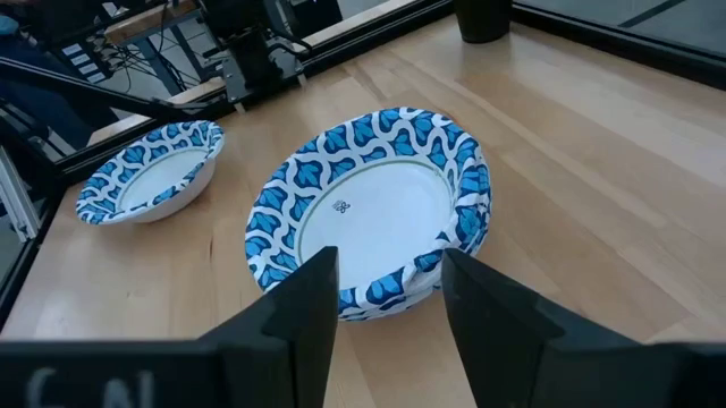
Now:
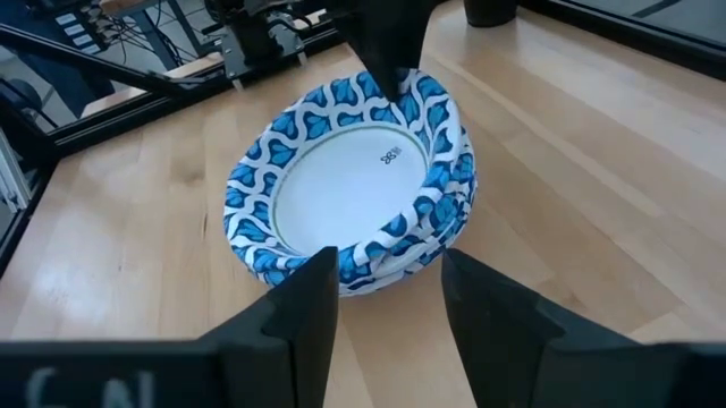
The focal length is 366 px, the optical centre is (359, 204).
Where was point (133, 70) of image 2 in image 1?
[137, 98]
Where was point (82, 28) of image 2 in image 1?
[87, 58]
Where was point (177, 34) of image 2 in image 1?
[179, 58]
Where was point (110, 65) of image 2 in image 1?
[114, 94]
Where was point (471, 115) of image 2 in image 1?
[471, 130]
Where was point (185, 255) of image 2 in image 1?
[193, 280]
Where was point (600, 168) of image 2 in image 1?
[600, 179]
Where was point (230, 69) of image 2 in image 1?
[232, 93]
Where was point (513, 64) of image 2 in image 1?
[509, 78]
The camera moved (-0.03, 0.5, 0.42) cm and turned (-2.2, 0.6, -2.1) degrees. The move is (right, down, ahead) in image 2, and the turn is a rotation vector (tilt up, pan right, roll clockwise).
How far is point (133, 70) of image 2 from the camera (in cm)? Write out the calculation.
Same point in image 1: (137, 98)
Lens distortion: small
Without the rotation = (137, 98) rotated by (2.2, -0.6, 2.1) degrees = (133, 74)
Disparity in y = 74 - 70 = 4 px, too small to triangulate
Estimated depth ≈ 54.0 cm
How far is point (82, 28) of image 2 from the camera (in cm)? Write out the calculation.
Same point in image 1: (87, 58)
Lens distortion: small
Without the rotation = (87, 58) rotated by (2.2, -0.6, 2.1) degrees = (82, 30)
Disparity in y = 30 - 28 = 2 px, too small to triangulate
Estimated depth ≈ 185.5 cm
